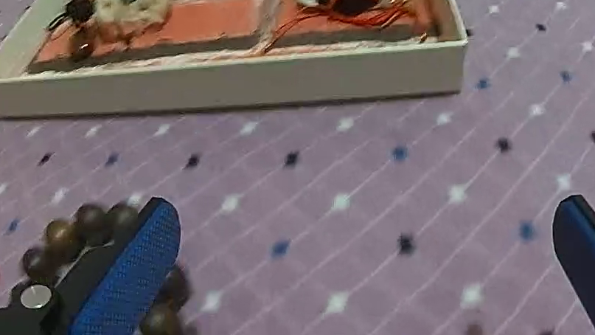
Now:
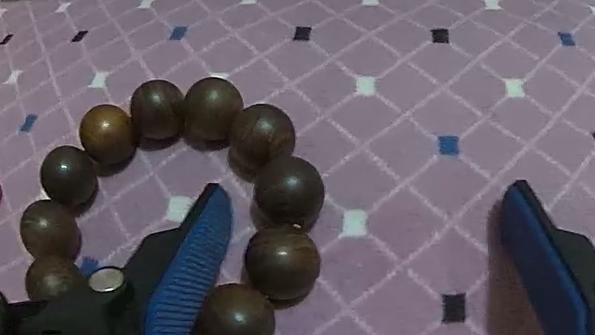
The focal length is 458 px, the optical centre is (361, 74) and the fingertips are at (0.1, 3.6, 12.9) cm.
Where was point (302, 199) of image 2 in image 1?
[171, 287]
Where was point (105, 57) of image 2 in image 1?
[63, 177]
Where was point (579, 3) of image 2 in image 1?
[429, 112]
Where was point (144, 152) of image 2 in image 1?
[89, 247]
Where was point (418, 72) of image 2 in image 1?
[270, 190]
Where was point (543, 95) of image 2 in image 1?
[366, 205]
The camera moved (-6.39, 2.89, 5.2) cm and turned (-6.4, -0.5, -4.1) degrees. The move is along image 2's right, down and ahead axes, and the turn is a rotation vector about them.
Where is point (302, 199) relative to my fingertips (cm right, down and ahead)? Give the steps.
In image 1: (171, 287)
Lens distortion: too large to triangulate
Depth by eye ≈ 11.2 cm
Right of the camera ≈ -1.5 cm
Down from the camera ≈ 3.2 cm
Offset = (right, down, depth) - fingertips = (-1.5, 3.2, 11.2) - (0.1, 3.6, 12.9) = (-1.6, -0.4, -1.7) cm
Between the fingers? yes
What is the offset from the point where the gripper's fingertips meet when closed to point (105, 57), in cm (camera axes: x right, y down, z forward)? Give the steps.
In image 1: (63, 177)
Lens distortion: too large to triangulate
Depth by eye ≈ 16.8 cm
Right of the camera ≈ -10.6 cm
Down from the camera ≈ -0.7 cm
Offset = (right, down, depth) - fingertips = (-10.6, -0.7, 16.8) - (0.1, 3.6, 12.9) = (-10.7, -4.3, 3.9) cm
Between the fingers? no
